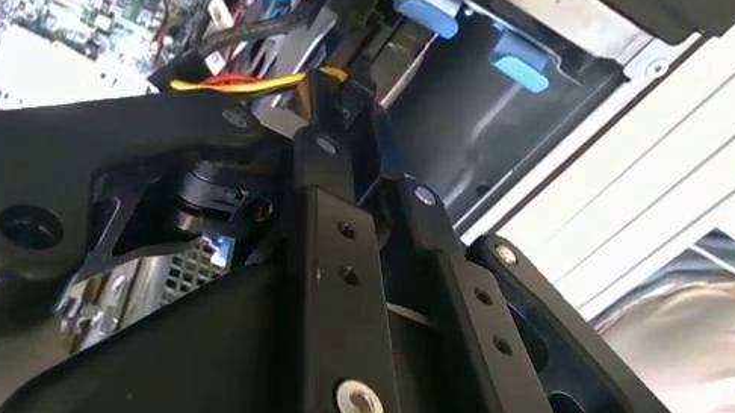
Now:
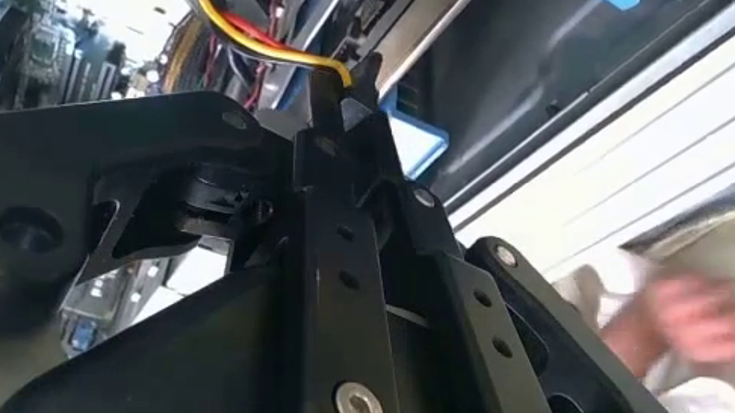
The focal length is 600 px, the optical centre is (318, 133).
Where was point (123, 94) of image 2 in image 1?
hidden
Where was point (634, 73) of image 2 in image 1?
[550, 149]
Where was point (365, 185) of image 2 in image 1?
on the gripper
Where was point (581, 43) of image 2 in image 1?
[502, 129]
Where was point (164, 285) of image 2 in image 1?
hidden
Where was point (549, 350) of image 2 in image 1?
on the gripper
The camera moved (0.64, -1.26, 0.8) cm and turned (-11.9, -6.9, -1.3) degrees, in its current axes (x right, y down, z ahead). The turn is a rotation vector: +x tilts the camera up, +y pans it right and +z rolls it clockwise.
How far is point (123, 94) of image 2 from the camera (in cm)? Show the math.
Same point in image 1: hidden, so can't triangulate
Depth by eye ≈ 38.8 cm
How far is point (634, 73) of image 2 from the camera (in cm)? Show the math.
Same point in image 1: (550, 149)
Lens distortion: small
Without the rotation = (550, 149) rotated by (11.9, 6.9, 1.3) degrees = (643, 27)
Disparity in y = 27 − 73 = -46 px
Pixels from centre = 27 − 133 = -106 px
Depth = (focal length × move down − pixels from centre × move ahead) ÷ disparity = (600 × (-1.26) − (-106) × 0.8) ÷ (-46) = (-756 − (-84.8)) ÷ (-46) = -671.2 ÷ (-46) = 14.6 cm
